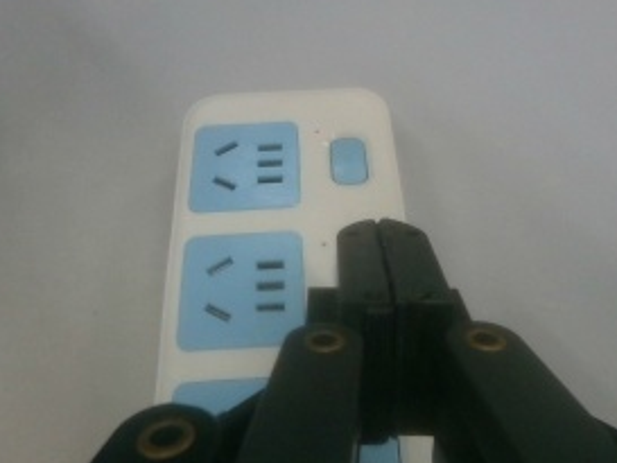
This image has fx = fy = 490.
**Question:** What's the range from the camera to point (353,172)?
**Answer:** 15 cm.

**Question:** Determine the distance from point (184,30) to the small blue switch seen at (346,161).
**Answer:** 12 cm.

**Question:** depth from camera for point (32,145)
**Answer:** 20 cm.

**Question:** The small blue switch seen at (346,161) — depth?
**Answer:** 16 cm.

**Question:** For this image, determine the depth of point (188,132).
**Answer:** 17 cm.

**Question:** Judging from the image, how far is point (32,145) from point (353,172)?
**Answer:** 14 cm.

**Question:** How far is point (401,175) to point (138,118)?
**Answer:** 11 cm.

